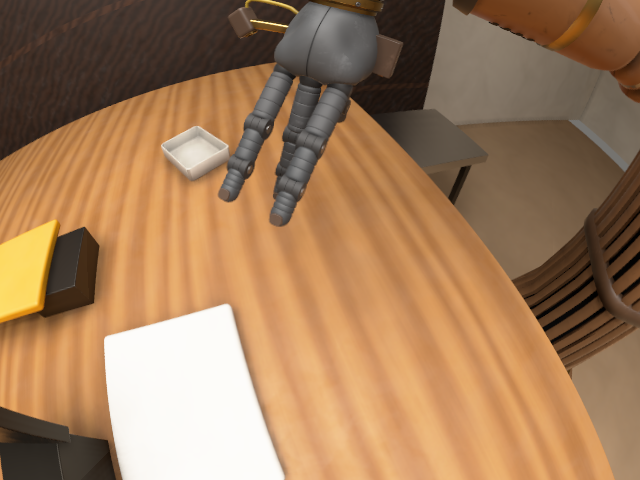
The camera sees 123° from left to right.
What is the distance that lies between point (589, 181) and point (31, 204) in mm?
3347

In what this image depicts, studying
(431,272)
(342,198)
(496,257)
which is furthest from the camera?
(496,257)

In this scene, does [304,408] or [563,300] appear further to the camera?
[563,300]

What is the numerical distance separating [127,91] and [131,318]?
0.882 m

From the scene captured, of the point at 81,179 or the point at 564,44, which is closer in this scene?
the point at 564,44

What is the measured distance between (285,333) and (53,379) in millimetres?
337

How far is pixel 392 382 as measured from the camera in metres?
0.289

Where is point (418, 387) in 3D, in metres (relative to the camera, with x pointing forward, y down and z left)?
(0.284, 0.160, -0.107)

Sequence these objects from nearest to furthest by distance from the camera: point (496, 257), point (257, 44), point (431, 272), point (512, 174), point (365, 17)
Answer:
point (365, 17) → point (431, 272) → point (257, 44) → point (496, 257) → point (512, 174)

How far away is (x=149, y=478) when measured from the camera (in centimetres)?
19.7

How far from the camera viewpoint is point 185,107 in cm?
66.8

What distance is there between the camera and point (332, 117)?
0.196 m

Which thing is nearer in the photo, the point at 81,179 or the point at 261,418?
the point at 261,418

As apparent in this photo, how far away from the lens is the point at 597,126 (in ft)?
8.026

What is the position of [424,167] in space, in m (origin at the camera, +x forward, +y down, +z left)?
(0.953, -0.248, -0.357)

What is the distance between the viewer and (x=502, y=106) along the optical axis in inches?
82.29

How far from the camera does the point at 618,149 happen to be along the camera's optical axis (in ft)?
7.367

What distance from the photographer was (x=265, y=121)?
20.5 cm

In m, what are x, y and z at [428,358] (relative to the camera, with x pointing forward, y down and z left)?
(0.304, 0.135, -0.123)

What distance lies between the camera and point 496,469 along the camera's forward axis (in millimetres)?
215

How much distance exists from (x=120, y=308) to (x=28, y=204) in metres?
0.474

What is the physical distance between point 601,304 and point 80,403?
0.821 meters

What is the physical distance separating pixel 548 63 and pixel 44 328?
11.245ft
